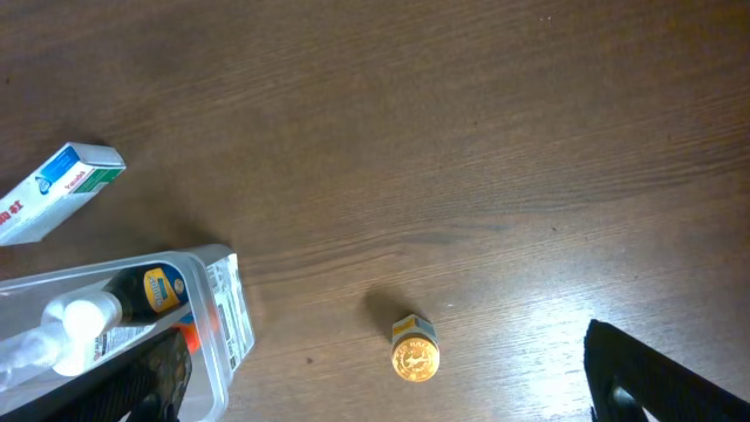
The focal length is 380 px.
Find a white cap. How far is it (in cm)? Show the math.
Location: (91, 315)
Endpoints: (83, 297), (101, 333)
Size in pixels = sqrt((101 - 83)**2 + (333 - 297)**2) = 40 px
True size ~ 2.7 cm
Depth = focal length * true size / size in pixels = 380 * 2.7 / 40 = 25.6 cm
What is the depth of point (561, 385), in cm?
36.2
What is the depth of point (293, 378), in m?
0.38
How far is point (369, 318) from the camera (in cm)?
36.6
